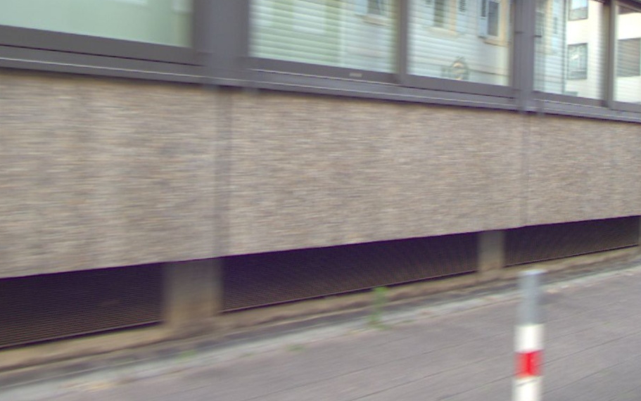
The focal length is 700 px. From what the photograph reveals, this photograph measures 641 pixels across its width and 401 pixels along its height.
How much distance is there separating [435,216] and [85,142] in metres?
3.07

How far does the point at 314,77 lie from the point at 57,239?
6.78 ft

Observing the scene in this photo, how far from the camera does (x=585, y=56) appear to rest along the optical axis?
40.4 m

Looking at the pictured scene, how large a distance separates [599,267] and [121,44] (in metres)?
6.26

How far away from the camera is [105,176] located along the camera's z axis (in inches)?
161

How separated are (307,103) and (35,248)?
6.75 ft

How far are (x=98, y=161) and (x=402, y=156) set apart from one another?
2517 mm

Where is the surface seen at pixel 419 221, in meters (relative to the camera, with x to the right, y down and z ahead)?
(0.82, 0.16, 5.81)

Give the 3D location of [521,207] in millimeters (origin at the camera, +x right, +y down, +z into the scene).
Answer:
(1937, 60, 6734)

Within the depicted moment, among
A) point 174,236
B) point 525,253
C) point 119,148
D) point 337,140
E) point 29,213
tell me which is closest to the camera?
point 29,213

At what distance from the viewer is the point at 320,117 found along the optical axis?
5.07m

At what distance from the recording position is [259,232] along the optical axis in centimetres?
480

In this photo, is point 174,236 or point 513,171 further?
point 513,171

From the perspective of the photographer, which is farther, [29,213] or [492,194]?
[492,194]

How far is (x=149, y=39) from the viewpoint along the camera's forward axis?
4.17m

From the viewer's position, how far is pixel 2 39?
3.66 metres

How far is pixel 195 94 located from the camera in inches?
174

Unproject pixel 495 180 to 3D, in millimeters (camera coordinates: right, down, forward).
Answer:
(1634, -185, 6470)

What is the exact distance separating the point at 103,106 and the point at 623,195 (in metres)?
6.18

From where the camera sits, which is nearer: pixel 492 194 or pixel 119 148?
pixel 119 148

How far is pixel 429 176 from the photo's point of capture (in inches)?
231

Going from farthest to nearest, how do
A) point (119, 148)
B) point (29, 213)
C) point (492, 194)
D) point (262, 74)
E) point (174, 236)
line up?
point (492, 194), point (262, 74), point (174, 236), point (119, 148), point (29, 213)

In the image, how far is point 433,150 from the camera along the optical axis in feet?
19.3
